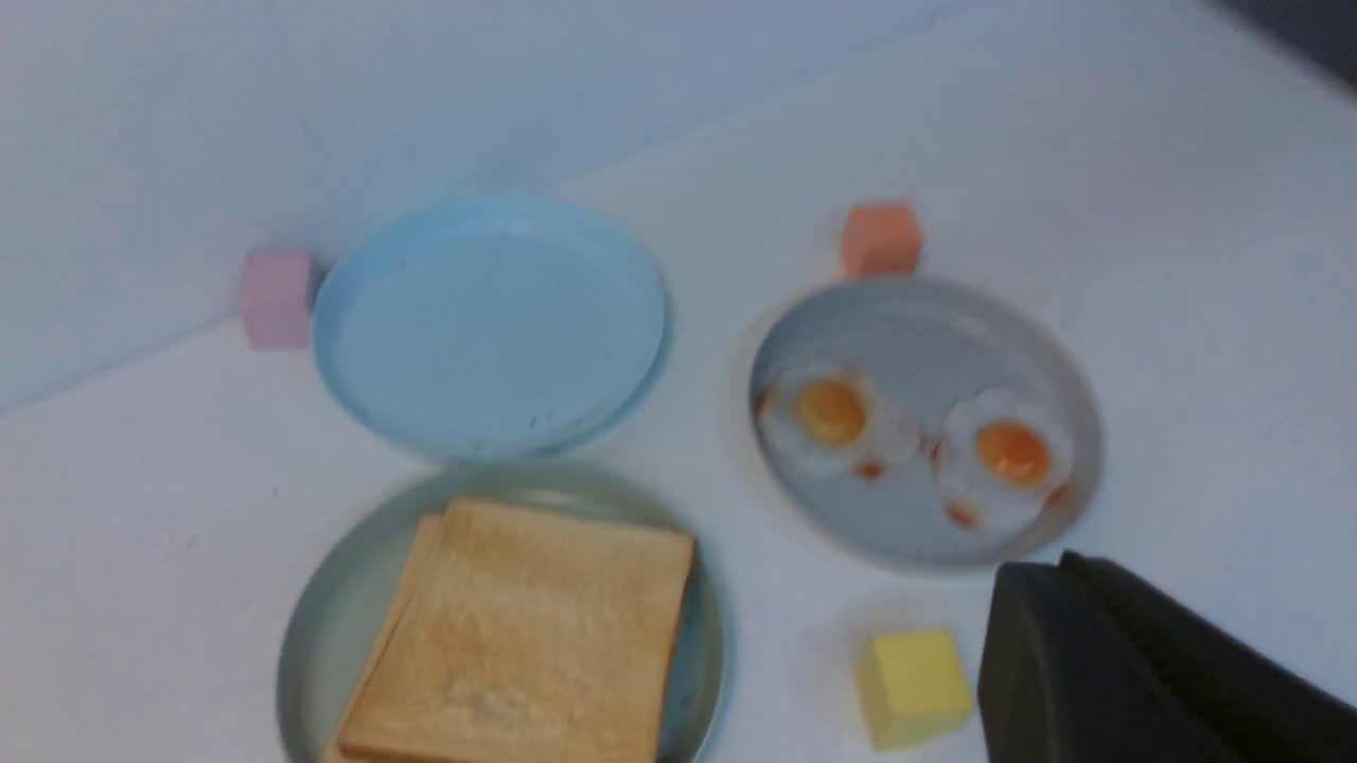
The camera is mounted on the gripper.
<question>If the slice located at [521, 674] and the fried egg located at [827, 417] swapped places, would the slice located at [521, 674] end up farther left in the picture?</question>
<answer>no</answer>
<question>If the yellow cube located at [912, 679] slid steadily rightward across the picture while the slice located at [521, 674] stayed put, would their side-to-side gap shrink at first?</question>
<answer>no</answer>
